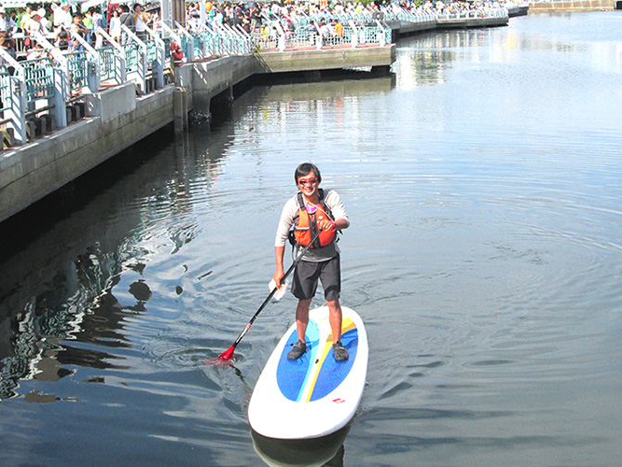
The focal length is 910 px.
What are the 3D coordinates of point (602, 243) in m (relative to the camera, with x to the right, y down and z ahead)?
(3.90, 0.13, 12.32)

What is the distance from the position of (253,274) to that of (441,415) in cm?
434

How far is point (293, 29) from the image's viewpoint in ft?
143

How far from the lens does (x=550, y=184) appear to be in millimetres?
16013

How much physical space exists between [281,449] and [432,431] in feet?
3.95

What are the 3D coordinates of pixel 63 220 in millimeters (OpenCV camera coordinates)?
(-3990, -203, 14643)

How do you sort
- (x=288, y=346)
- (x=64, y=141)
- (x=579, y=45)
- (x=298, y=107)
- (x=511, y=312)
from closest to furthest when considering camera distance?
(x=288, y=346)
(x=511, y=312)
(x=64, y=141)
(x=298, y=107)
(x=579, y=45)

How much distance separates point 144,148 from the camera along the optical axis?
22.6m

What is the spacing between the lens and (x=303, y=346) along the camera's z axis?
25.7 ft

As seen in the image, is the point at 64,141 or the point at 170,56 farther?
the point at 170,56

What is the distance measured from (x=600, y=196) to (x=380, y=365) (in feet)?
26.5

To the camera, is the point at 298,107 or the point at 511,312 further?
the point at 298,107

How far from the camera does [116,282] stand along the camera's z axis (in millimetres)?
11113

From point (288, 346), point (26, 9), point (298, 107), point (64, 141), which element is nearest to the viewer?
point (288, 346)

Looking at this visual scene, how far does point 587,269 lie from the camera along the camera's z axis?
11.2m

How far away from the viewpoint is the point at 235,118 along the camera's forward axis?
2854 cm

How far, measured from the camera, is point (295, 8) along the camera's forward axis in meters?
50.9

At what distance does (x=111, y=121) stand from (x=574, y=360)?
1268 cm

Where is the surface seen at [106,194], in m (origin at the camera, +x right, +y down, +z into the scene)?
(-3.78, -0.72, 16.80)

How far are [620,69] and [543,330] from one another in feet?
105

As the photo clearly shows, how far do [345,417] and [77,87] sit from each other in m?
12.5

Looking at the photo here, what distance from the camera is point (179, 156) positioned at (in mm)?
21535

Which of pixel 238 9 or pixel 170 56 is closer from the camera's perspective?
pixel 170 56
